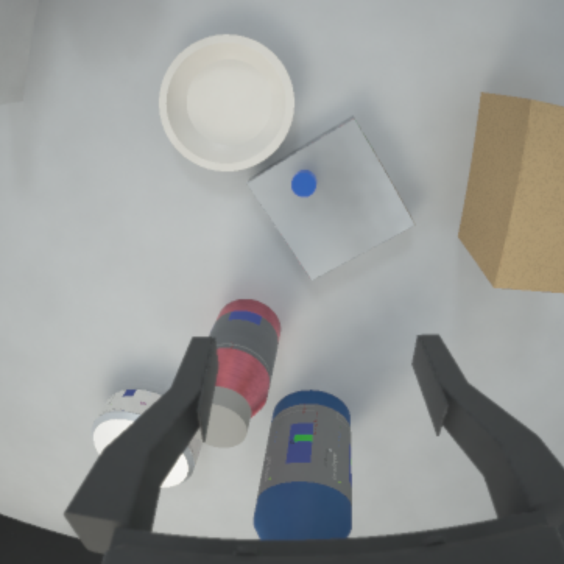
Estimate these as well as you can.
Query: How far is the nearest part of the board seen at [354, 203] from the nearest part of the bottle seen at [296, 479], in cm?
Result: 9cm
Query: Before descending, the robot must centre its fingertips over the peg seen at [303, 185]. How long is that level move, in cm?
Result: 3cm
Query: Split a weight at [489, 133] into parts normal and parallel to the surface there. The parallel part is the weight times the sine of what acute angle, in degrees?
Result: 90 degrees
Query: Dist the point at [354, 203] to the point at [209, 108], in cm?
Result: 9cm
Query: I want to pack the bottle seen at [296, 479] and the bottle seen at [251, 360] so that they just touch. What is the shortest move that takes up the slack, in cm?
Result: 4cm
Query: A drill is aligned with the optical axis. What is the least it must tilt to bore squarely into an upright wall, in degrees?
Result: 63 degrees
